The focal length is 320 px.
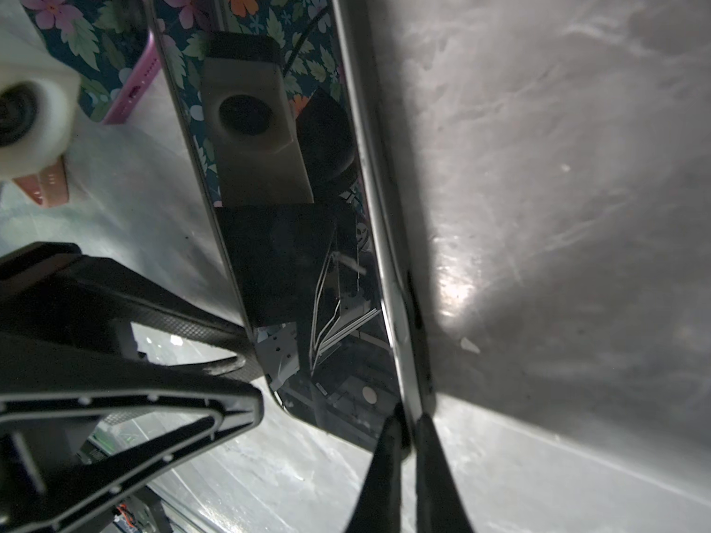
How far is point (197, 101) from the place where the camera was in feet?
0.341

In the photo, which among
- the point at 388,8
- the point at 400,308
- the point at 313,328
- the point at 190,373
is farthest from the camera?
the point at 190,373

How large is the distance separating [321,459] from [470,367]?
105 mm

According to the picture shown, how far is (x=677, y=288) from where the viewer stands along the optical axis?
5.5 cm

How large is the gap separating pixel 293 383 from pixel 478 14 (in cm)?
12.7

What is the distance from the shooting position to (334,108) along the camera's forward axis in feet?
0.280

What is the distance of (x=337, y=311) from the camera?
0.107 metres

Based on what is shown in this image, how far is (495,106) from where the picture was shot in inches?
2.50

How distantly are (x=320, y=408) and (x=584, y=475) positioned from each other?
0.090 m

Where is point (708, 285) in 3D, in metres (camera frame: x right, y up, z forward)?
(0.070, -0.004, 0.052)

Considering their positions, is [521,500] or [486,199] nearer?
[486,199]

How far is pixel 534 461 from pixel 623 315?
5.3 centimetres

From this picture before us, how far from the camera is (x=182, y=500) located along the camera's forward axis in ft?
1.079

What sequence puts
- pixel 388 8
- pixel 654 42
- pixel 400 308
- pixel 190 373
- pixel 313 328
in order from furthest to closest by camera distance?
pixel 190 373 > pixel 313 328 > pixel 400 308 > pixel 388 8 > pixel 654 42

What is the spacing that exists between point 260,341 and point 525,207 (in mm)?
108

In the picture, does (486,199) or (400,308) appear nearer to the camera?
(486,199)

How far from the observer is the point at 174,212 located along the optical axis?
0.507 ft

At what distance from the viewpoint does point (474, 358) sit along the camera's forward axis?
0.090 m

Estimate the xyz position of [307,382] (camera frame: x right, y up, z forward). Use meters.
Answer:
(-0.017, -0.041, 0.127)

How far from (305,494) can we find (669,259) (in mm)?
198

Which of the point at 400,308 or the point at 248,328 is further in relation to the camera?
the point at 248,328

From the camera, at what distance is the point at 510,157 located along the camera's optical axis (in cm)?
6.5

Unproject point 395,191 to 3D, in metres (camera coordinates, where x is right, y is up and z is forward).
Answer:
(0.012, 0.019, 0.086)
